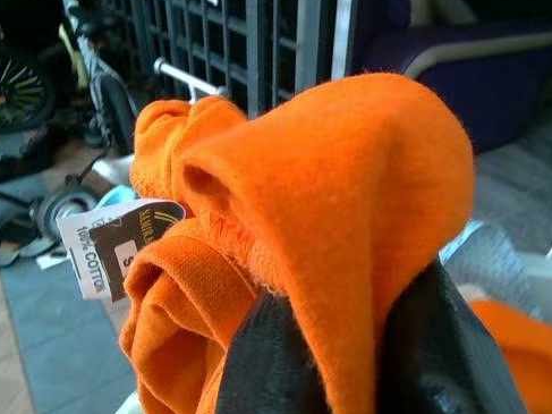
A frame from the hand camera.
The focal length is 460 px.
How far away from the viewer does the surface at (x=6, y=271) sit in millimetres?
I'd estimate 1239 millimeters.

need distance the surface at (x=6, y=271) to the surface at (x=176, y=275)
[millimetres]
Somewhere around 1341 millimeters.

Give the depth of the surface at (x=285, y=26) relative to the camera. [millimetres]
Roughly 1140 millimeters.

Report the depth value at the surface at (x=147, y=306). [millimetres]
It's about 102 millimeters away.

camera to the surface at (x=482, y=273) distance pls
[millimetres]
About 315 millimeters from the camera.

